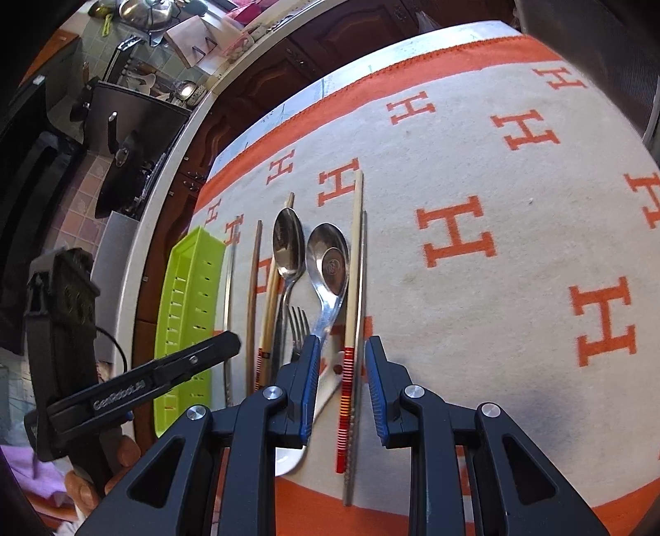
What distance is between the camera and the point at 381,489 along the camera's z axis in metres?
0.126

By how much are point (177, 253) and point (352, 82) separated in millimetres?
376

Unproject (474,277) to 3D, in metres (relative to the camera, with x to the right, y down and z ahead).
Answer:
(0.079, -0.003, 0.137)

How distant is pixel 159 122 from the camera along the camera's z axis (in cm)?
63.0

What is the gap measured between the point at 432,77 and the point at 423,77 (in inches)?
0.46

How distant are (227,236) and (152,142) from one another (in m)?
0.898

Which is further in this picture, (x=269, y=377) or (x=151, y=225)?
(x=151, y=225)

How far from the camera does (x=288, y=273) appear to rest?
0.217 metres

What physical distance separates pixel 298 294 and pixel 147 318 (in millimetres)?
465

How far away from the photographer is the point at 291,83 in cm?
67.9

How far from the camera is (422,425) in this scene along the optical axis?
2.46 inches

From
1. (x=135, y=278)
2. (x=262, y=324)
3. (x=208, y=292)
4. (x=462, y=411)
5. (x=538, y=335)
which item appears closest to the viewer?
(x=462, y=411)

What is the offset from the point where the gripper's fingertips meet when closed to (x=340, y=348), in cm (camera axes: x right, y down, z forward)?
(-0.2, 1.0, 4.8)

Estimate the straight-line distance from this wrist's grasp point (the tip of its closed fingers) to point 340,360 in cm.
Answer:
4.5

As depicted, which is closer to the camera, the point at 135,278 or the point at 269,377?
the point at 269,377

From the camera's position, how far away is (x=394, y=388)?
0.268 ft

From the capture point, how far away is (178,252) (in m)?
0.351

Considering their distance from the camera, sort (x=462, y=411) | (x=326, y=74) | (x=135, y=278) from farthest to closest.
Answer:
(x=326, y=74) > (x=135, y=278) > (x=462, y=411)

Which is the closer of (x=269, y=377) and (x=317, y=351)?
(x=317, y=351)

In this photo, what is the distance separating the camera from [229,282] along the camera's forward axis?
288 millimetres

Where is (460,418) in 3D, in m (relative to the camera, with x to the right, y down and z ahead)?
(0.039, 0.045, 0.068)

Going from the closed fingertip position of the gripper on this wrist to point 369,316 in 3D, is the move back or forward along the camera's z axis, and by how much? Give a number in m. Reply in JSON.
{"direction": "forward", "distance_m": 0.042}

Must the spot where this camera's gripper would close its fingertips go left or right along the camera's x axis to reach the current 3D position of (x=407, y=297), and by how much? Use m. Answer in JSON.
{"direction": "right", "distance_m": 0.041}

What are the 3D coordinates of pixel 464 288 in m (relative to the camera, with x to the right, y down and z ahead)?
(0.074, 0.003, 0.139)

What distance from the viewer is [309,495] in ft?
0.499

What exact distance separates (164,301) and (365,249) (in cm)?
32.7

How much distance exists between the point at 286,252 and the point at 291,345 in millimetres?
79
